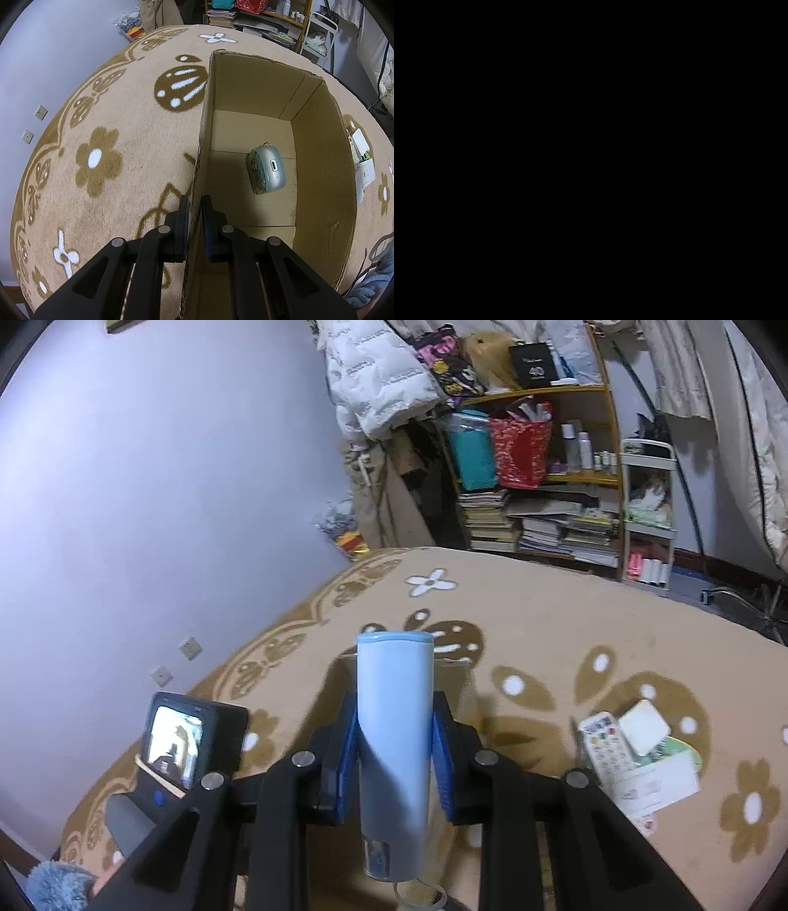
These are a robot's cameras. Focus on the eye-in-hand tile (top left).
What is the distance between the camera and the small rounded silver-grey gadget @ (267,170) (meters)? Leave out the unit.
0.142
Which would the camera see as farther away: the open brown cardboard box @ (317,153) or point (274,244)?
open brown cardboard box @ (317,153)
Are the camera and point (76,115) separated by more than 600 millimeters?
no
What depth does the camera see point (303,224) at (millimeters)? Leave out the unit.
146
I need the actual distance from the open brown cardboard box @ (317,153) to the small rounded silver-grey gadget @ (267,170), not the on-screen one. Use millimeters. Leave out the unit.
75
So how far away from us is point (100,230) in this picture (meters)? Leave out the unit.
0.176
